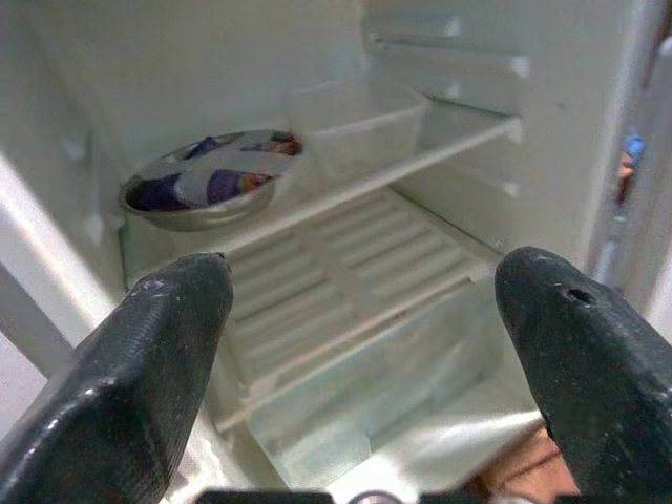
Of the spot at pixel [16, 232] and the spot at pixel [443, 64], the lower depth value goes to the spot at pixel [16, 232].
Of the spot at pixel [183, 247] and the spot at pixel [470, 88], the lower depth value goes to the spot at pixel [183, 247].
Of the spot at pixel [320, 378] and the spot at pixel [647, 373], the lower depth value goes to the spot at pixel [647, 373].
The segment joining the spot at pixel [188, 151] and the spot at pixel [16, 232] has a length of 10.8 inches.
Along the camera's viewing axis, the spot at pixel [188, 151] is 17.6 inches out.
